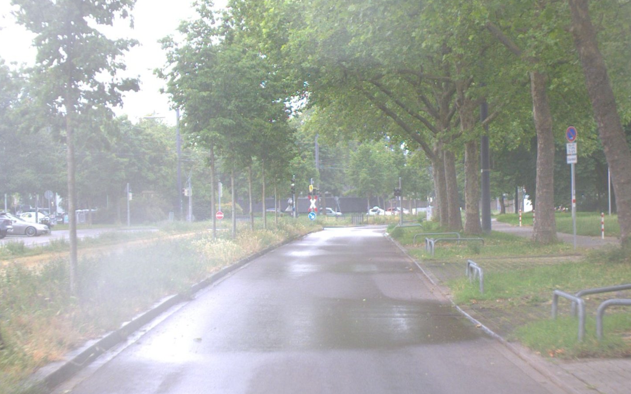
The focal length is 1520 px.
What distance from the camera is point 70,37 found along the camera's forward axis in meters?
19.7

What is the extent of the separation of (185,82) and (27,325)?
2512 cm

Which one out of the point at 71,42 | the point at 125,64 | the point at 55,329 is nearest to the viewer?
the point at 55,329

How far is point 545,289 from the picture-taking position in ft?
80.7

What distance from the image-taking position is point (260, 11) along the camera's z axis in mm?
56304

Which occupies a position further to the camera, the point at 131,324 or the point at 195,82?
the point at 195,82

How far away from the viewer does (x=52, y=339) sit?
50.0ft

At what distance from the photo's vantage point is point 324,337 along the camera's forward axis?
17.5 m

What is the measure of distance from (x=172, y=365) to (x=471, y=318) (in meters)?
7.23

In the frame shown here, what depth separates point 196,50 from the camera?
132 ft

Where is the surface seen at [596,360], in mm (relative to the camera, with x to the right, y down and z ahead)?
(2676, 1548, 14448)

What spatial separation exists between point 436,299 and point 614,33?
11.2 m

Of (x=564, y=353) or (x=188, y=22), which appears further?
(x=188, y=22)

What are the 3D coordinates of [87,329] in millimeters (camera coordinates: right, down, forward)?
(-2401, 1389, 15992)

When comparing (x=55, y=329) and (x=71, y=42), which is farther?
(x=71, y=42)

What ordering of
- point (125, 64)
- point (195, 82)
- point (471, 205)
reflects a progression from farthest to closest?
point (471, 205), point (195, 82), point (125, 64)

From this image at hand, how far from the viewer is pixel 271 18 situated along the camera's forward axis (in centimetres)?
5388

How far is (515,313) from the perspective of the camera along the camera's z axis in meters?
21.1

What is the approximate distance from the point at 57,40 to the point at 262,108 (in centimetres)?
2833

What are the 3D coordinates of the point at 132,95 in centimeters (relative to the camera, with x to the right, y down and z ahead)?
(-249, -138, 2068)

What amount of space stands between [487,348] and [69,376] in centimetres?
544

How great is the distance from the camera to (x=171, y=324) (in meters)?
18.9

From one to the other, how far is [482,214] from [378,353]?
3892cm
